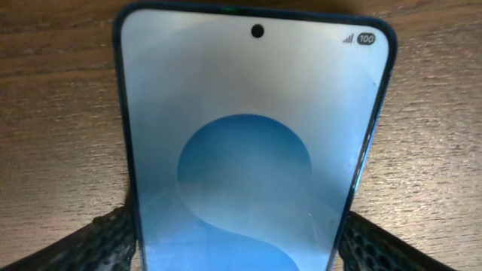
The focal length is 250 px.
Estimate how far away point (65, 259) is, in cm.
6.1
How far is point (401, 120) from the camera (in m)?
0.084
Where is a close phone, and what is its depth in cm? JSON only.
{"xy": [253, 83], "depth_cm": 6.8}
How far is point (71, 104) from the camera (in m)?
0.081
